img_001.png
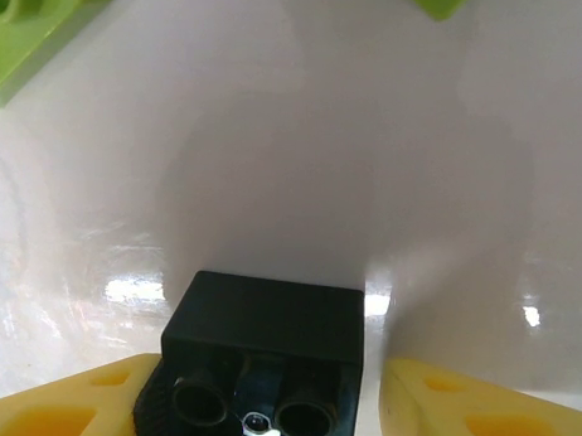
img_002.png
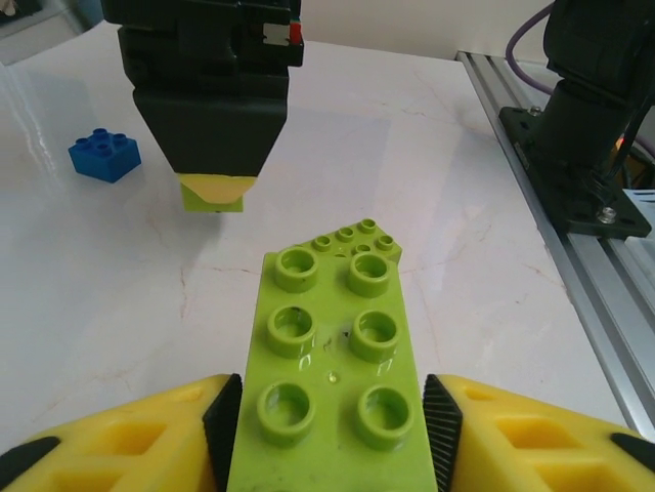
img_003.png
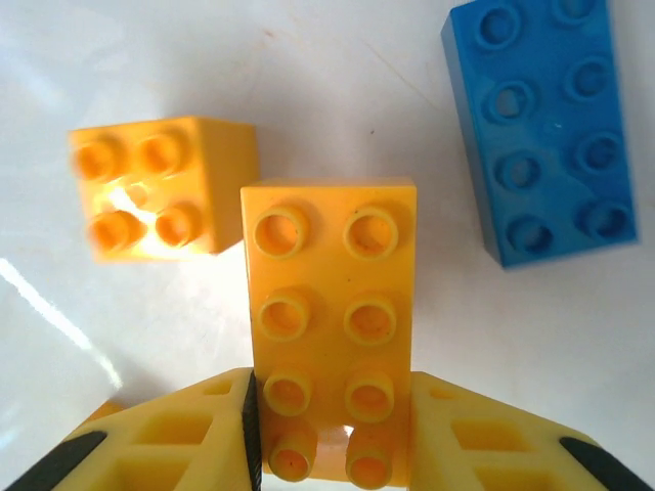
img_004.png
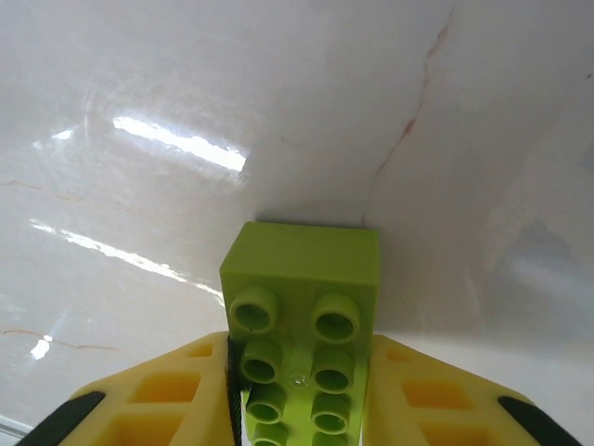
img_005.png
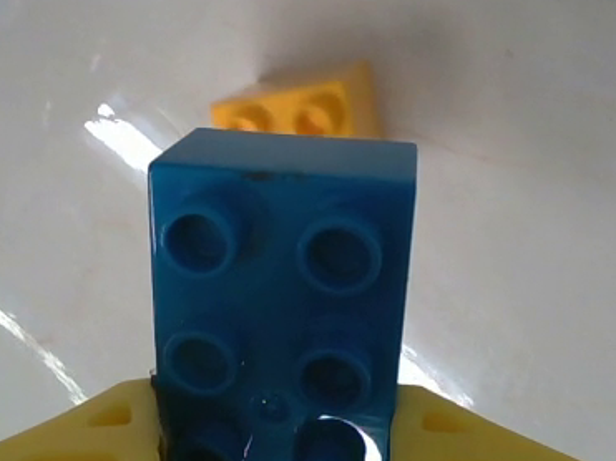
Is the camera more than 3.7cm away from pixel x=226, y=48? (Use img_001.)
yes
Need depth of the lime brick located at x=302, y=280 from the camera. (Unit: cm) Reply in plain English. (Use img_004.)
I'd say 7.0cm.
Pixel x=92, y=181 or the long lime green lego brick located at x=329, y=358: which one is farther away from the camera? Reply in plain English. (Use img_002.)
I'd go with pixel x=92, y=181.
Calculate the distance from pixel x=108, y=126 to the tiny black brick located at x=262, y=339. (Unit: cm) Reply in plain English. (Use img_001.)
Somewhere around 4.4cm.
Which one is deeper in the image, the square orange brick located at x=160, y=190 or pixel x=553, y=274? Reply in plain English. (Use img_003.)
Pixel x=553, y=274 is the more distant one.
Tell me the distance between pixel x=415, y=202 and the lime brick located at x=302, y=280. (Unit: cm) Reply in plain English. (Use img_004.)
I get 3.1cm.
